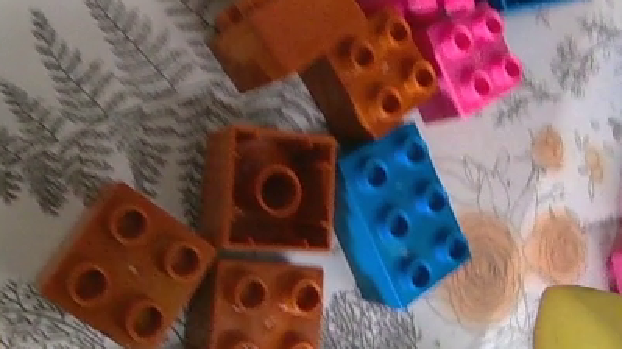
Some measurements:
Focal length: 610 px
is the blocky orange-brown lego @ column 131, row 264 thinner than 2 centimeters across
=> No.
Please determine how far apart the blocky orange-brown lego @ column 131, row 264 and the blue brick @ column 401, row 240 are. Report lengths in centimetres.
=> 7.7 centimeters.
Camera-to-blocky orange-brown lego @ column 131, row 264 range in centimetres?
=> 14.5 centimeters.
I want to know how far the blue brick @ column 401, row 240 is from the camera. Report lengths in centimetres.
=> 17.3 centimeters.
